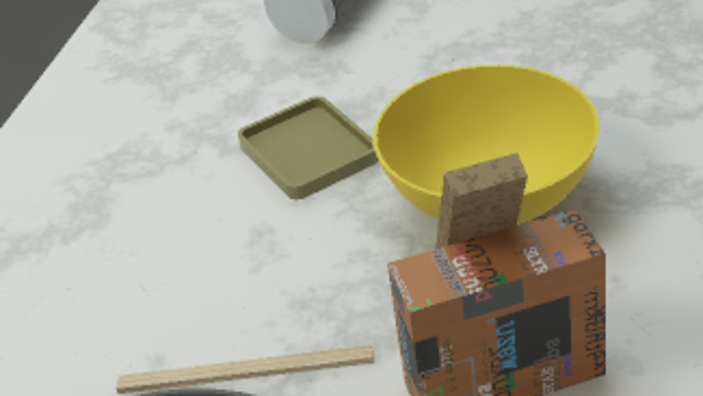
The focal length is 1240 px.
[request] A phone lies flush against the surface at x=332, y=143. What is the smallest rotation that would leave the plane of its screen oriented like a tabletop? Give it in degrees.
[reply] 0°
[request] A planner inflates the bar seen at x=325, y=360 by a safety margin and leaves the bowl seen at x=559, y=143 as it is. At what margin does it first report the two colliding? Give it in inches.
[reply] 4.2 inches
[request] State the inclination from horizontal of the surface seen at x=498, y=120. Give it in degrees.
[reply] 52°
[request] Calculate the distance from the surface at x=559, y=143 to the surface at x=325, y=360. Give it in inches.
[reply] 10.2 inches
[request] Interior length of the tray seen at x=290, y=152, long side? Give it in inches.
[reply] 3.6 inches
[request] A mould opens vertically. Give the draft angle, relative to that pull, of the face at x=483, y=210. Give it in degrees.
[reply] 23°
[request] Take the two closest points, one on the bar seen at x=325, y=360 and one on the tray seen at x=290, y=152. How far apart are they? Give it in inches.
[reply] 6.7 inches
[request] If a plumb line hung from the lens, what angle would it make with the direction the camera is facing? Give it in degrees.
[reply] 51°
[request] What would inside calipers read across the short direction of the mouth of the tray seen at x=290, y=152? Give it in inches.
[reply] 3.0 inches
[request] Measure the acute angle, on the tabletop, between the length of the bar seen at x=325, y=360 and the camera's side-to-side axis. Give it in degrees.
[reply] 2°
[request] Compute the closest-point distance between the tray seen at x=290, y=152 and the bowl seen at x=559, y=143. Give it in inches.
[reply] 1.4 inches
